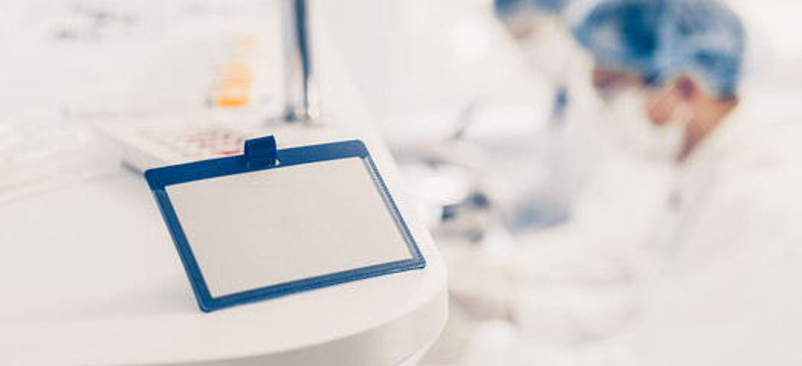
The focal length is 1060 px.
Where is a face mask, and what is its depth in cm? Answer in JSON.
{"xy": [643, 130], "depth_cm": 150.7}
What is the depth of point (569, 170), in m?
2.08
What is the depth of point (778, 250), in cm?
113.0
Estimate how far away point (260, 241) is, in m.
0.63
